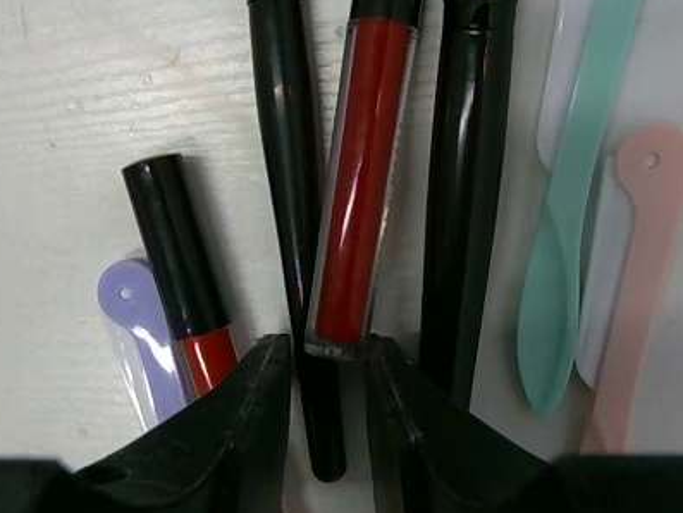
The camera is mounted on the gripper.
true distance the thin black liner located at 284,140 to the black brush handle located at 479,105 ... 3.9 centimeters
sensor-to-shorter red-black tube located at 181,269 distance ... 14.2 centimeters
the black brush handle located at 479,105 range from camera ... 13.2 centimeters
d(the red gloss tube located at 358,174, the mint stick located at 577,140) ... 4.5 centimeters
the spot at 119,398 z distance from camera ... 15.9 centimeters
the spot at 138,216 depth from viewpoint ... 14.3 centimeters
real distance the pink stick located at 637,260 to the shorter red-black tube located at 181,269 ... 9.5 centimeters
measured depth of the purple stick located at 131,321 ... 15.5 centimeters
